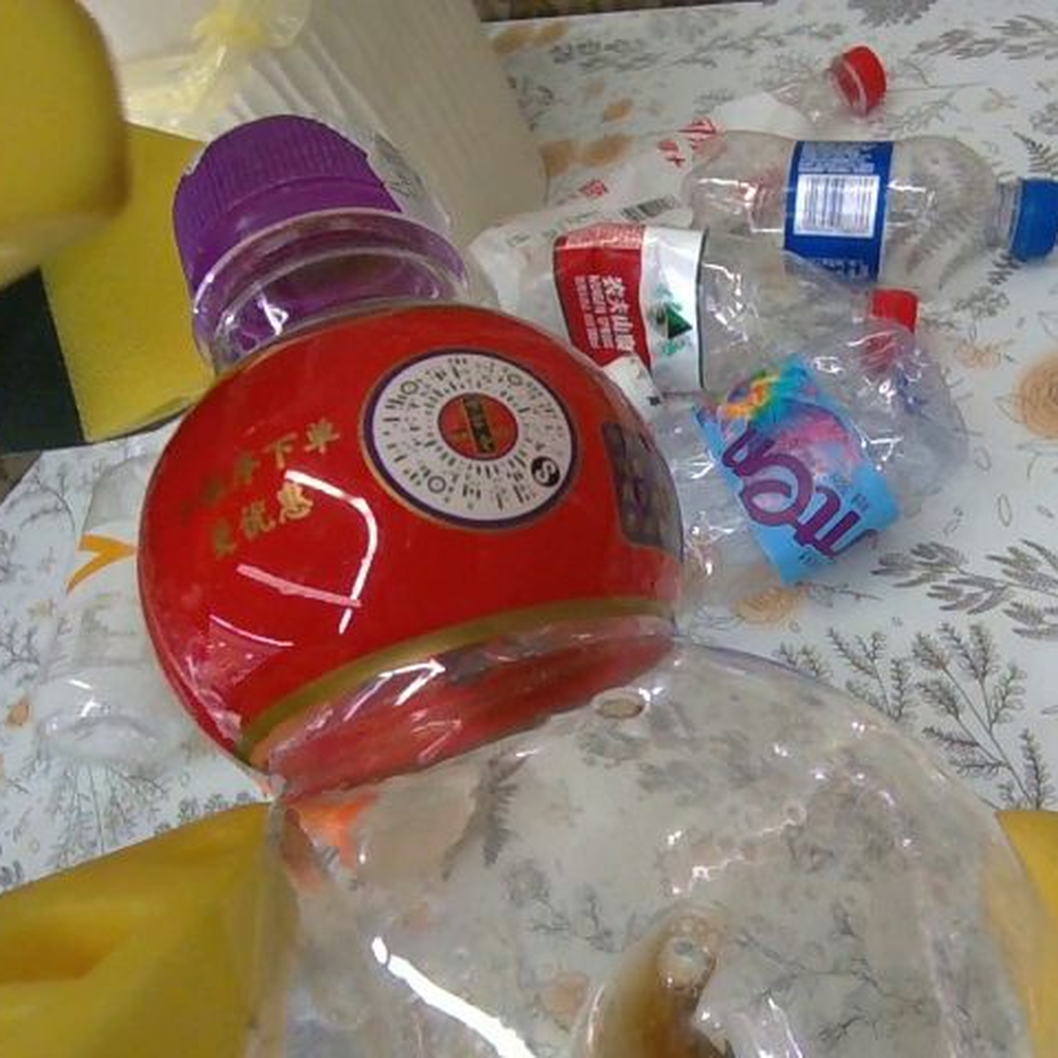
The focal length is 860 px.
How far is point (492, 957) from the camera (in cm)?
6.3
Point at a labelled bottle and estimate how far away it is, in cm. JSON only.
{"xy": [907, 210], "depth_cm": 35.5}
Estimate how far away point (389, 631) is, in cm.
6.7
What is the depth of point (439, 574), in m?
0.07
